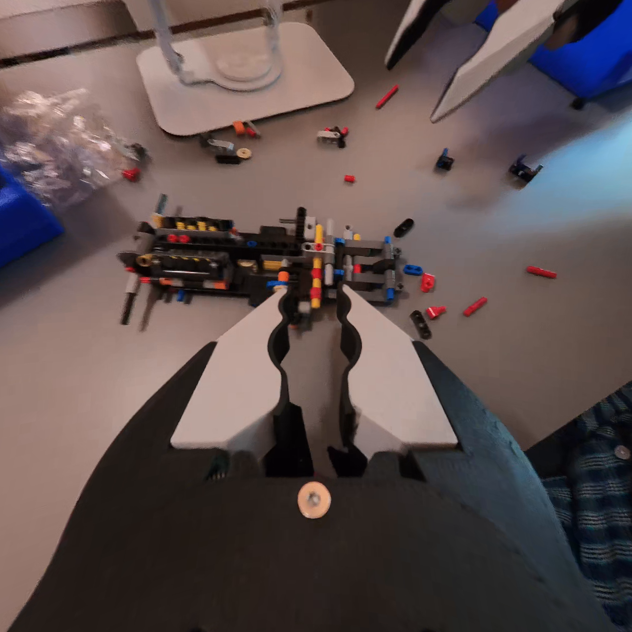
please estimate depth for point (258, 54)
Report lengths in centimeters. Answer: Its depth is about 31.5 cm.
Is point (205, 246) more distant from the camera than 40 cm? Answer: no
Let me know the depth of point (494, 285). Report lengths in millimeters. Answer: Approximately 225 mm.
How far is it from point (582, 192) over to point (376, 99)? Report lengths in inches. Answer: About 9.5 in apart.
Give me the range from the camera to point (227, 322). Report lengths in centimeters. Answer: About 20.5 cm.
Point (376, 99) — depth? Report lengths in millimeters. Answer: Looks like 311 mm.
